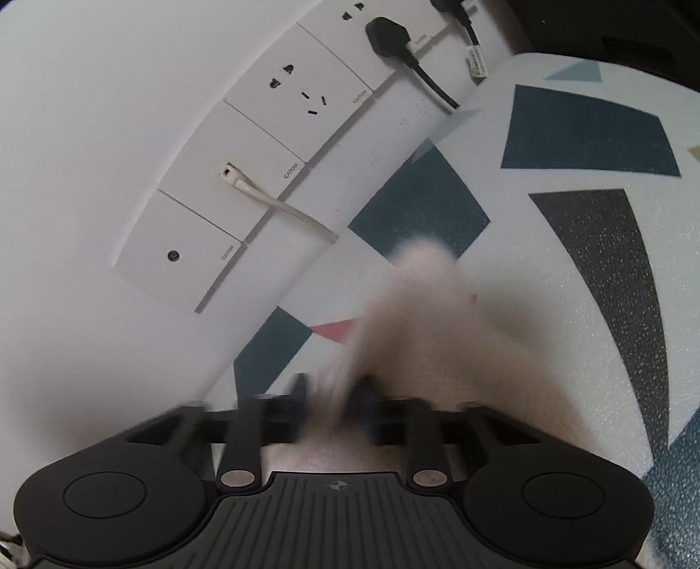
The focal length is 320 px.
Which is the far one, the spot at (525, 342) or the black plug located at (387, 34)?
black plug located at (387, 34)
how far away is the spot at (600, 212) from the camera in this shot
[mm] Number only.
128
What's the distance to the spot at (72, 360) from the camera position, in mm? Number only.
273
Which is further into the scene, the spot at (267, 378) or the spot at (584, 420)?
spot at (267, 378)
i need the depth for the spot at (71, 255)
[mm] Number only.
220
